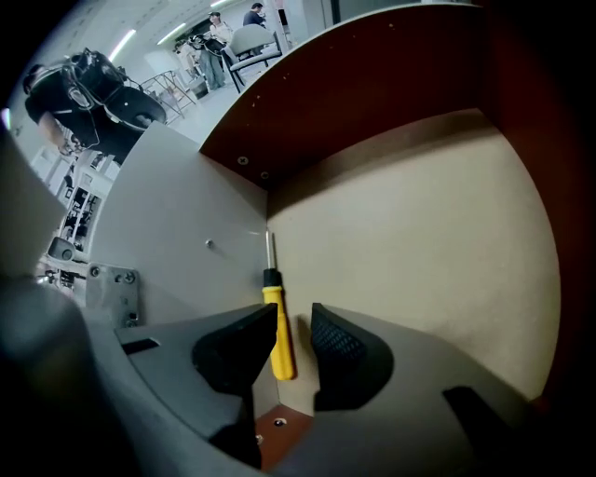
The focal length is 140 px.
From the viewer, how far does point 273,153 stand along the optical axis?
0.401 feet

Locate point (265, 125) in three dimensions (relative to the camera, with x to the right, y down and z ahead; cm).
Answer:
(-2.8, -9.2, 9.5)

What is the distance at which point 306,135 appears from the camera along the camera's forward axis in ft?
0.345

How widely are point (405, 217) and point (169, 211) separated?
167mm

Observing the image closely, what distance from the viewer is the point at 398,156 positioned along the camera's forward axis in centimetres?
8.3

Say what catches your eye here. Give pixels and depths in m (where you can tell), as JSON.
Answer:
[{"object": "screwdriver", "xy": [281, 337]}, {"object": "open drawer", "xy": [420, 233], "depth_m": 0.068}]

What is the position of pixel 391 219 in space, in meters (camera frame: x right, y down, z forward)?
(0.059, -0.012, 0.081)

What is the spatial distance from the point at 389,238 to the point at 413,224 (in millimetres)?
17

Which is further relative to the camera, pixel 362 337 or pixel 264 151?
pixel 264 151

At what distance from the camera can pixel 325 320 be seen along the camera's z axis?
0.077 m

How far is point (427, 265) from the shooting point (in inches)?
2.43

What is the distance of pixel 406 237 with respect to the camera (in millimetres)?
73

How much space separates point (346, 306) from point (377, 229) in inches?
2.56

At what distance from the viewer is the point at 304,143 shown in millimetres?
113

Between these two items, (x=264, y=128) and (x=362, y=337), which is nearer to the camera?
(x=362, y=337)

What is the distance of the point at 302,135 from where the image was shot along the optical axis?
4.14 inches

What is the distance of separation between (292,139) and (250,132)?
37 mm
